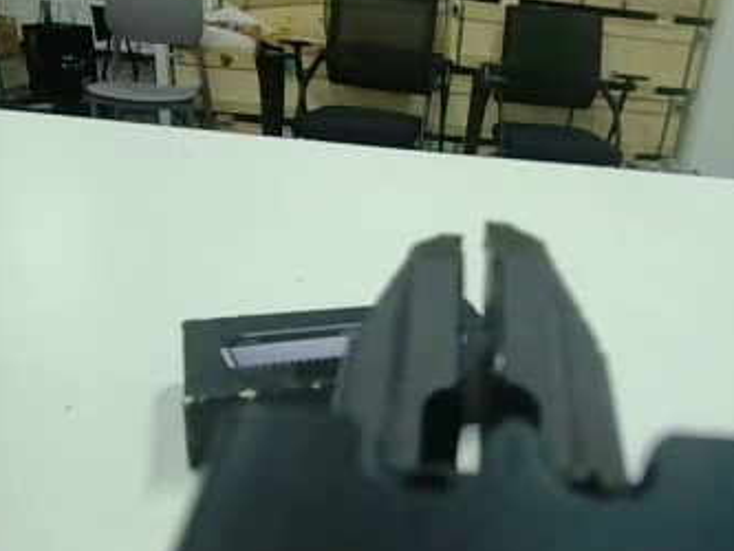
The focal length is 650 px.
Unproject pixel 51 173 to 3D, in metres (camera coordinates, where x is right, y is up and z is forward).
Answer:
(-0.211, 0.069, 0.481)

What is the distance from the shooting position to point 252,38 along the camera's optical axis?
2569 millimetres

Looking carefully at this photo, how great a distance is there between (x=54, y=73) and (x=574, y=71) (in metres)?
2.577

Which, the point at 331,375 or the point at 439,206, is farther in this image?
the point at 439,206

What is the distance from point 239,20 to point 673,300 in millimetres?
2631

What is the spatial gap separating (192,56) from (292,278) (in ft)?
8.308

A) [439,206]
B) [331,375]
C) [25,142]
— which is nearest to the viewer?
[331,375]

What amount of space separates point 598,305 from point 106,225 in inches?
10.93

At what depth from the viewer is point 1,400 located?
23.7cm

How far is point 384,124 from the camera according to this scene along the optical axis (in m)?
2.227

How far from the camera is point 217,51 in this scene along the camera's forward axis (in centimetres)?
252.0

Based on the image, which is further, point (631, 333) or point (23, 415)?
point (631, 333)

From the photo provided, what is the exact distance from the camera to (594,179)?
22.50 inches

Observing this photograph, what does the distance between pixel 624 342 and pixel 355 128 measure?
1.961m

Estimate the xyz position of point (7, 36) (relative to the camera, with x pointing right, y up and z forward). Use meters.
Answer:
(-2.100, 1.411, 4.254)

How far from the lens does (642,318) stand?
0.315 metres

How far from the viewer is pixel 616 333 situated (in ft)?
0.975

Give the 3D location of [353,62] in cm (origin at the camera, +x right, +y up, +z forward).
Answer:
(-4.2, 76.6, 241.3)

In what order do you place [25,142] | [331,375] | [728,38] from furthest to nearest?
[728,38]
[25,142]
[331,375]

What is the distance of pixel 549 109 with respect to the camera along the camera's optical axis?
7.837ft

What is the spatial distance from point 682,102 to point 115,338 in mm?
2567

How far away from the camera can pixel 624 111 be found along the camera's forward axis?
2.429 metres

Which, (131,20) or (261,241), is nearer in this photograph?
(261,241)
